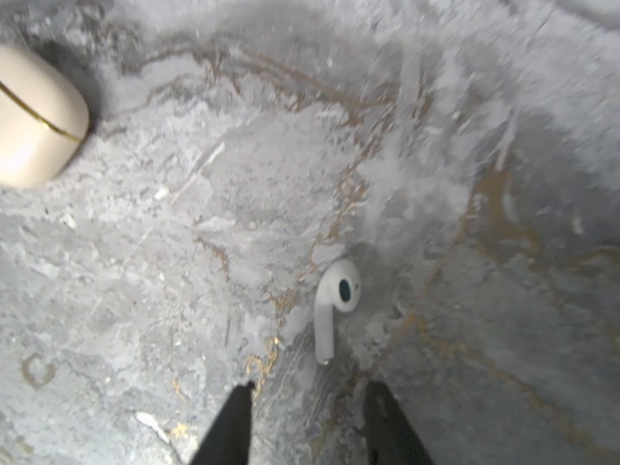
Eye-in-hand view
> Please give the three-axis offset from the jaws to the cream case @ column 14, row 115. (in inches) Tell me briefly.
You'd move 4 in left, 2 in up and 3 in forward.
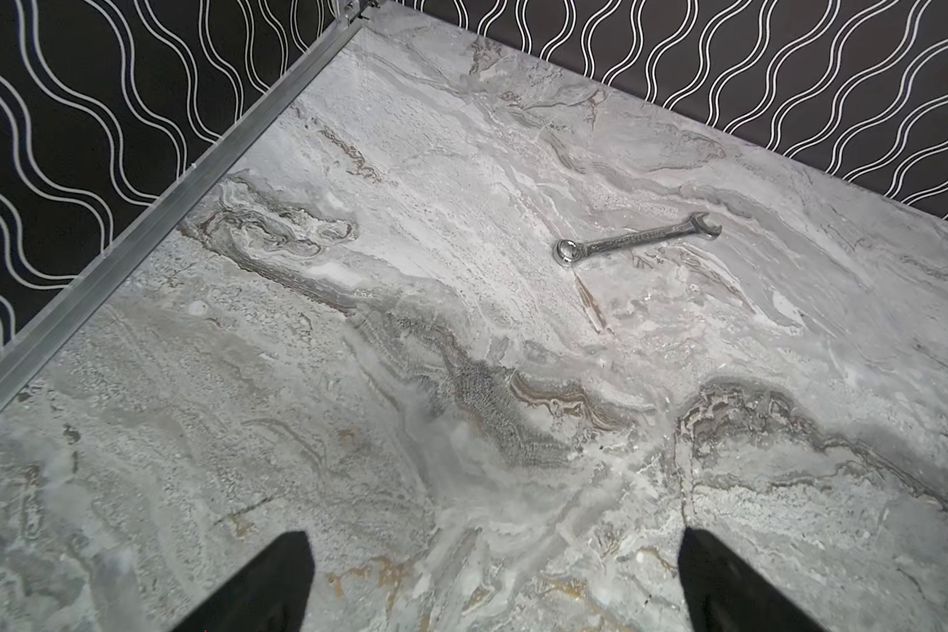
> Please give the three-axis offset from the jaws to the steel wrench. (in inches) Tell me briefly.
You'd move 5 in right, 0 in up and 11 in forward.
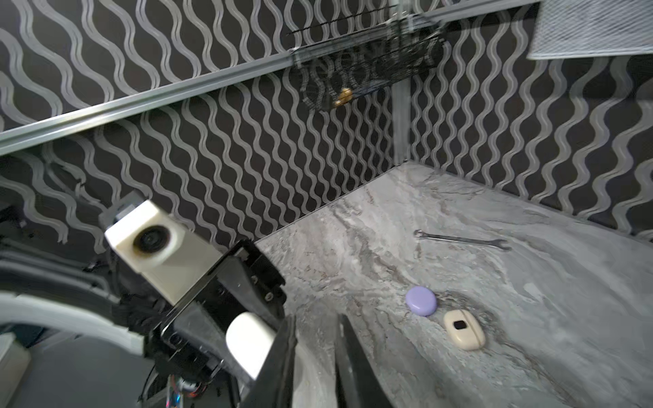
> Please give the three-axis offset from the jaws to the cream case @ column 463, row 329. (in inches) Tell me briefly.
You'd move 9 in right, 9 in down and 6 in forward.
